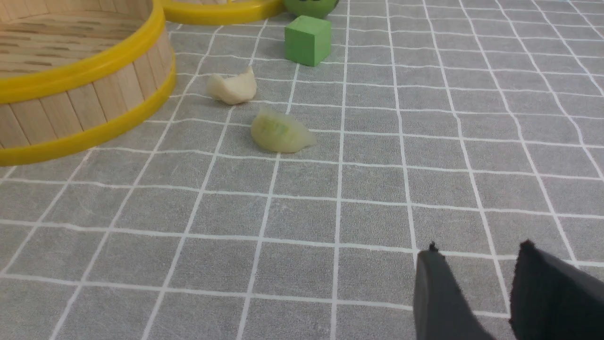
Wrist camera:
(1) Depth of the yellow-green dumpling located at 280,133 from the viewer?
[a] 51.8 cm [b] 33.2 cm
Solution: [b]
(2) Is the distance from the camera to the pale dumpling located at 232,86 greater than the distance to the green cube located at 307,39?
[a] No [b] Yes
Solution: [a]
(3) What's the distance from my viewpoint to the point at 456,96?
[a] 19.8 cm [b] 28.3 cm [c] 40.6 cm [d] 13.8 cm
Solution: [c]
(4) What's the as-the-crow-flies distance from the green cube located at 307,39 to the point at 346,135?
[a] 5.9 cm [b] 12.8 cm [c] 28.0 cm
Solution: [b]
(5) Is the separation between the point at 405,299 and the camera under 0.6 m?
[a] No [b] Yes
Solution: [b]
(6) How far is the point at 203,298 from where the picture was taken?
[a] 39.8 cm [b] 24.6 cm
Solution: [b]
